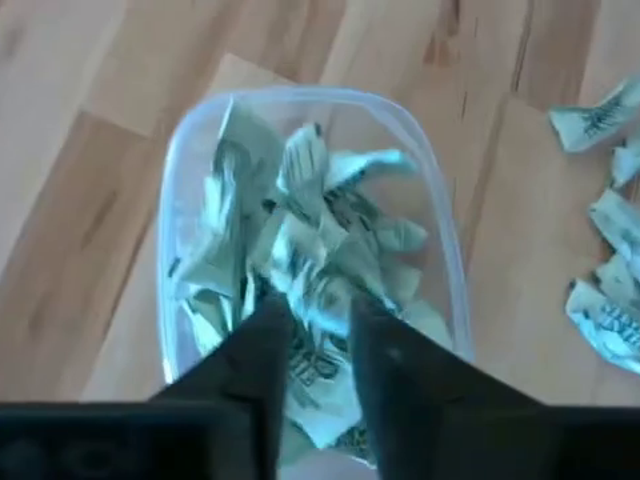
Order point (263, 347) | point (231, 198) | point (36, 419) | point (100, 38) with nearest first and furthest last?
point (36, 419) → point (263, 347) → point (231, 198) → point (100, 38)

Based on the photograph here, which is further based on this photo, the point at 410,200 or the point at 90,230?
the point at 410,200

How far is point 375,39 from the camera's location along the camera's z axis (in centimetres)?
21.0

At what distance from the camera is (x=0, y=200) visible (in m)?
0.154

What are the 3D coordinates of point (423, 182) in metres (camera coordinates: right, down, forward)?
(0.048, -0.027, 0.207)

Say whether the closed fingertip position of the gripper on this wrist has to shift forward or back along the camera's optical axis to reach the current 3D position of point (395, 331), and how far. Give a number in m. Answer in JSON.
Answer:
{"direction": "back", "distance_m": 0.024}

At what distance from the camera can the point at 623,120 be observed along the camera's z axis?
0.242 m

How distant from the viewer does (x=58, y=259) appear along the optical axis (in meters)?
0.158

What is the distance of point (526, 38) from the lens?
0.774 feet

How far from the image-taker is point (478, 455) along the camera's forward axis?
0.052m

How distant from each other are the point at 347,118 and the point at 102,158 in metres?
0.108

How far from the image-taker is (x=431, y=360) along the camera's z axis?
7.3cm

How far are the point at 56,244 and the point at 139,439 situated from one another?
0.152m

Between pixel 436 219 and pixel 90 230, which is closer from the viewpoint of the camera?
pixel 90 230

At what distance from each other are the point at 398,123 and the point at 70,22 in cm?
14.9

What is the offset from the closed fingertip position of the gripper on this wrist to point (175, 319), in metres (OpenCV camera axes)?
(-0.057, 0.011, 0.052)

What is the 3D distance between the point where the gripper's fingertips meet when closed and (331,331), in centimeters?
2.4

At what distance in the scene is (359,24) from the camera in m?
0.208

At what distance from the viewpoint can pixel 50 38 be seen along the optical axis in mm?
167

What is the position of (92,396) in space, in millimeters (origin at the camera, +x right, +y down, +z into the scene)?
(-86, 59, 155)

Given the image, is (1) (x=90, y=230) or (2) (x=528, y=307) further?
(2) (x=528, y=307)

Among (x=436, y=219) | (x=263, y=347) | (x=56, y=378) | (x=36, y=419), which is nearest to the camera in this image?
(x=36, y=419)

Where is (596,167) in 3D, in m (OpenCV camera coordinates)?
(0.144, -0.038, 0.237)

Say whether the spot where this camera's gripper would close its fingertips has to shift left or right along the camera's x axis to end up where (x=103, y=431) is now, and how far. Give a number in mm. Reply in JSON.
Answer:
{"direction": "left", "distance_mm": 19}

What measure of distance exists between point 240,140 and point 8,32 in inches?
4.50

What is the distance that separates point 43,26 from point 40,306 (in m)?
0.113

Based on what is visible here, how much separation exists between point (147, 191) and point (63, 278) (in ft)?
0.152
